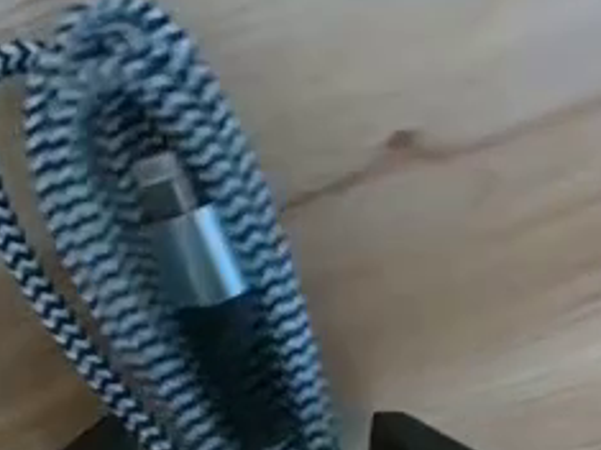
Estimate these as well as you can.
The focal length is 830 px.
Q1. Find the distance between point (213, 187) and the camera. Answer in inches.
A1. 3.5 inches.

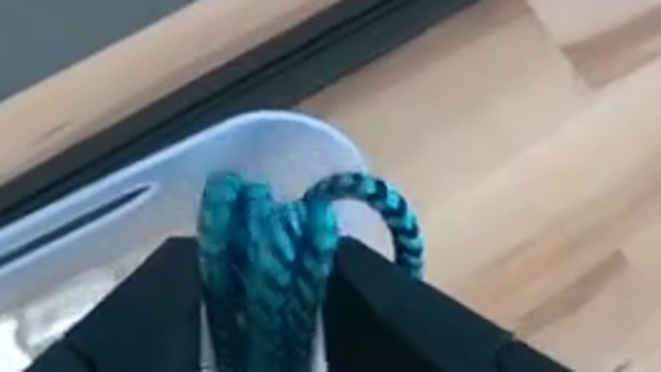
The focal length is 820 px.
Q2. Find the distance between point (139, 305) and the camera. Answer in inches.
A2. 3.2 inches.

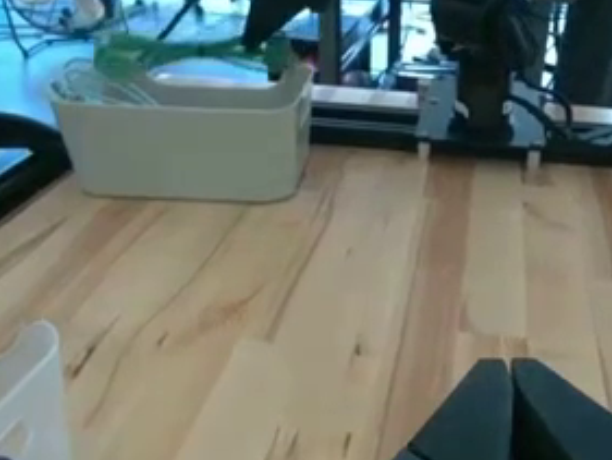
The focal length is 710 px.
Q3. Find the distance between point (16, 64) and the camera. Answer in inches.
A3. 151.5 inches.

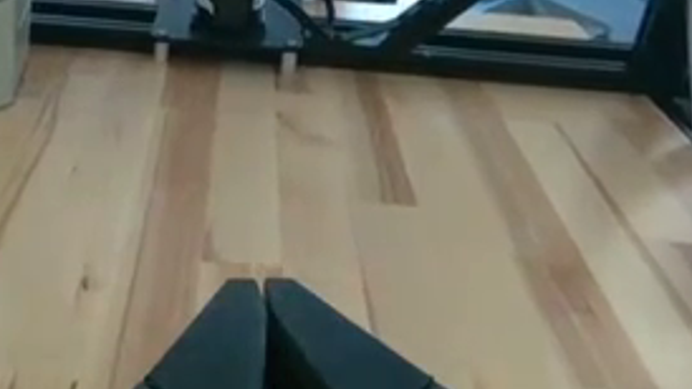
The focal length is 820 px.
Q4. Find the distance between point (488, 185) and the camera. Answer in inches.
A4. 22.7 inches.

